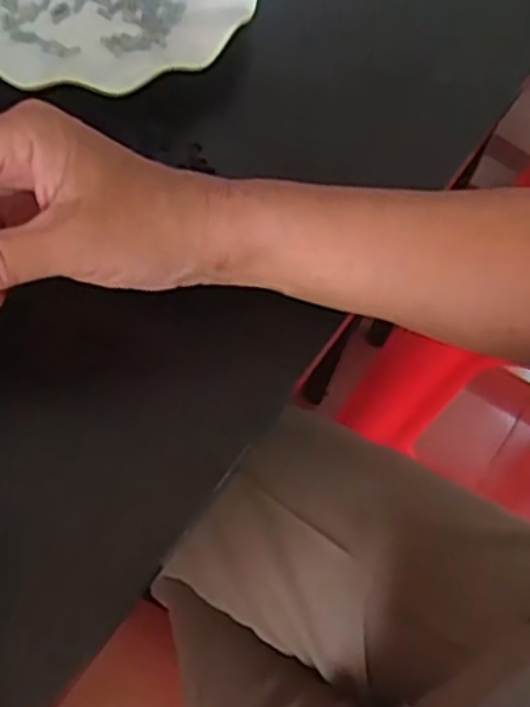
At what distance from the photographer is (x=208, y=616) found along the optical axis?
0.468m

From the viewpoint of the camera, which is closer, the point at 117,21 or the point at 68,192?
the point at 68,192

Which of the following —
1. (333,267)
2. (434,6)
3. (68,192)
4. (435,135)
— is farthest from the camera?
(435,135)

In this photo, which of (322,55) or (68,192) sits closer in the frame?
(68,192)

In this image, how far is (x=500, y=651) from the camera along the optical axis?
418 millimetres

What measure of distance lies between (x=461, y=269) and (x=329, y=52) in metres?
0.307

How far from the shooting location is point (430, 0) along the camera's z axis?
565mm

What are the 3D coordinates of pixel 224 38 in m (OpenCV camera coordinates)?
(-0.021, -0.163, 0.416)

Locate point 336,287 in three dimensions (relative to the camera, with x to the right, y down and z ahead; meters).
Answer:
(0.030, -0.028, 0.339)

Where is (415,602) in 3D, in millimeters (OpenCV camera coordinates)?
(83, 138, 436)

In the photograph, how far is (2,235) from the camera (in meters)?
0.289

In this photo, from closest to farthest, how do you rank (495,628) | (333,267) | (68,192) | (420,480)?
(68,192) → (333,267) → (495,628) → (420,480)

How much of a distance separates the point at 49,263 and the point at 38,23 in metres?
0.211

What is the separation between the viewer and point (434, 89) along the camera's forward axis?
609 millimetres

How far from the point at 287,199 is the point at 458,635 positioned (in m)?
0.260

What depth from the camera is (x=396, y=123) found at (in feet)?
2.035

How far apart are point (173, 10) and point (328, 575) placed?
0.330 meters

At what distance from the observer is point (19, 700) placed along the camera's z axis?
0.348m

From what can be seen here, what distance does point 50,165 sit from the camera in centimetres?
29.1

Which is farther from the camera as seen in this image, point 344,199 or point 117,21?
point 117,21

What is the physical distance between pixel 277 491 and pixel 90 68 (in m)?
0.250

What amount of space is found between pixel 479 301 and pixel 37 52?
0.264 metres

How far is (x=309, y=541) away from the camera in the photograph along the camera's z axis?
1.437ft
